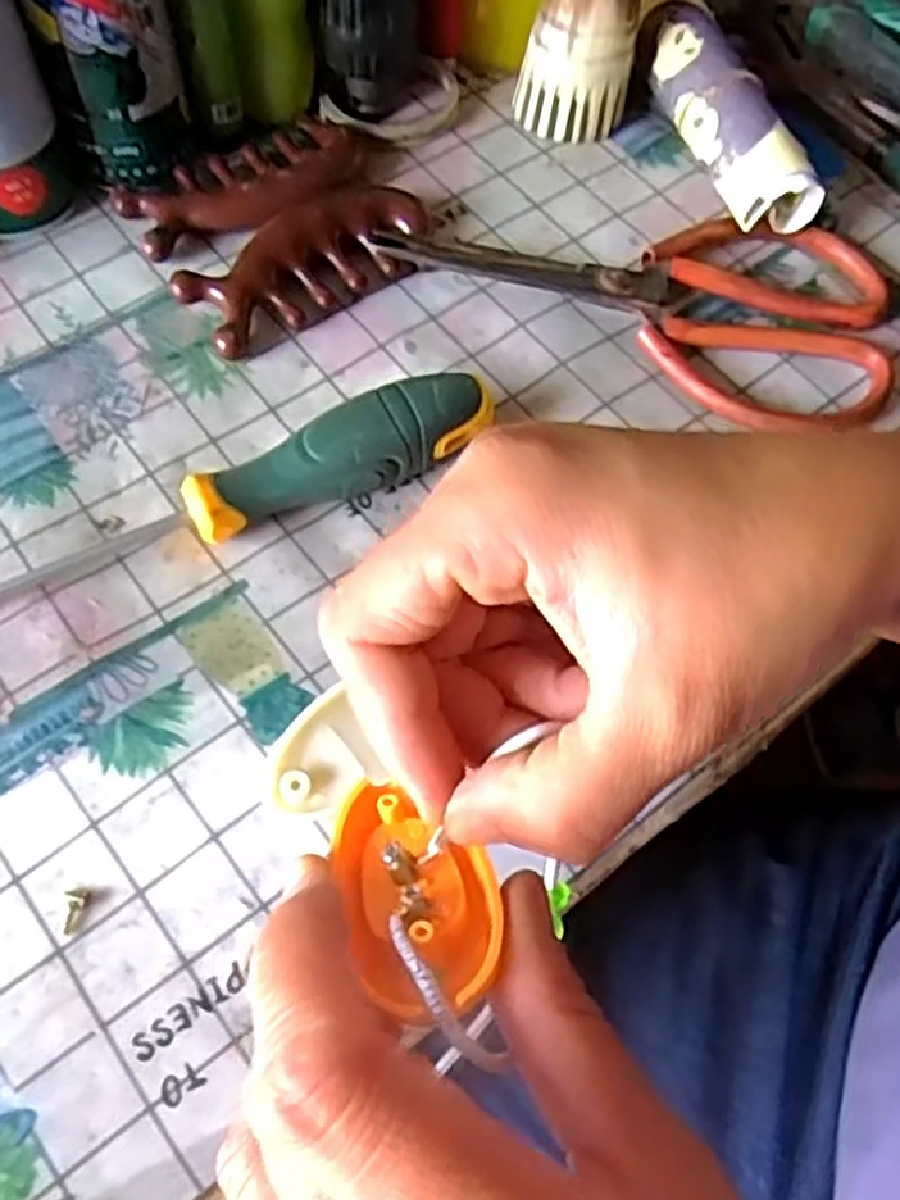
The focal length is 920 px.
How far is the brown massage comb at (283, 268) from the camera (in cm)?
35.8
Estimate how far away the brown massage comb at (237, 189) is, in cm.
37.5
